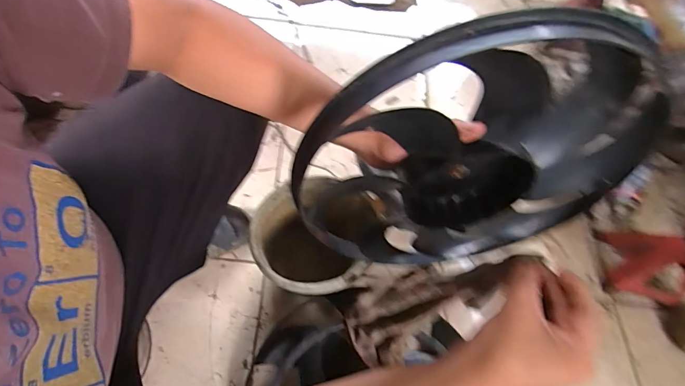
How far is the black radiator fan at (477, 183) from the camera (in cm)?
41.5
